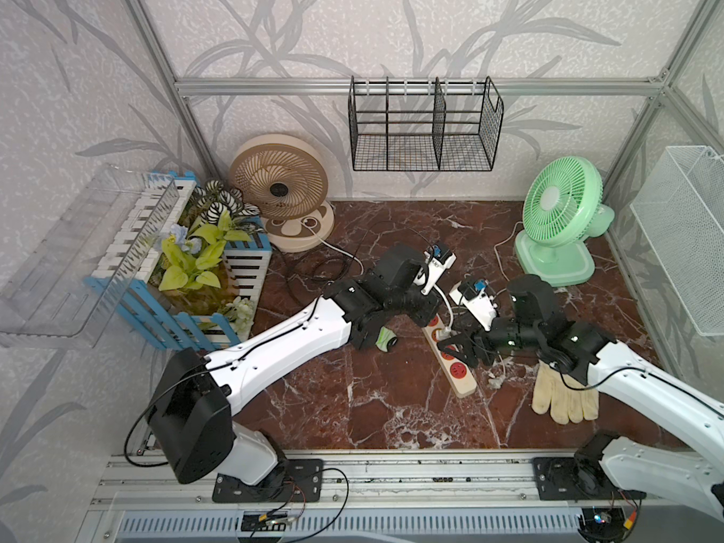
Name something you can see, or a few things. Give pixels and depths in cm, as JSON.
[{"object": "blue white wooden crate", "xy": [180, 270], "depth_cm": 75.6}, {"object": "green potted plant", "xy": [190, 255], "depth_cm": 81.4}, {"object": "beige desk fan", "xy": [283, 179], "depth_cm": 93.8}]
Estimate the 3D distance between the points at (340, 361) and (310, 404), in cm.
11.0
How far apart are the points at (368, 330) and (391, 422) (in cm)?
35.0
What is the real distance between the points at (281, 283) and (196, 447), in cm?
64.7
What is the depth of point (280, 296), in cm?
101.4
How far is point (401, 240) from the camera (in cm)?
114.4
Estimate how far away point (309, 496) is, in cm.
73.1
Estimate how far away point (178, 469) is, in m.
0.422
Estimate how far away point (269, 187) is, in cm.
94.7
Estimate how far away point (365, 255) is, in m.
1.102
